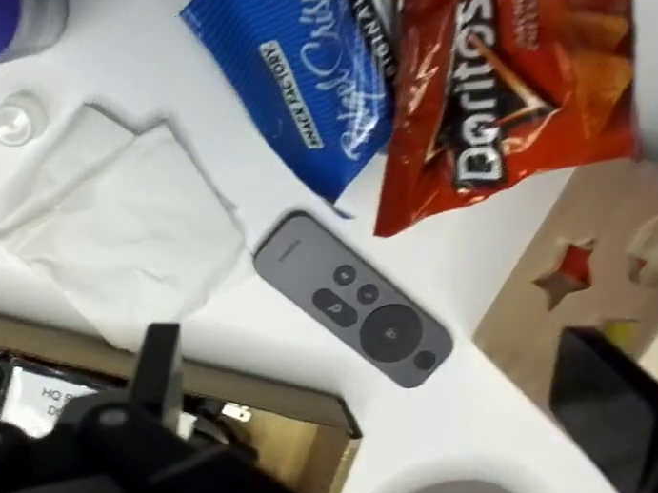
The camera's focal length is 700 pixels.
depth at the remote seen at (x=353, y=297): 42.8 centimeters
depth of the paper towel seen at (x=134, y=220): 38.8 centimeters
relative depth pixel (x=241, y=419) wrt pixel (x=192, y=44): 6.2 centimeters
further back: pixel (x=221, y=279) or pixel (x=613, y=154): Pixel (x=221, y=279)
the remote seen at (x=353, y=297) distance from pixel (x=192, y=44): 17.4 centimeters
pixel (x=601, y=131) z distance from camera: 34.3 centimeters
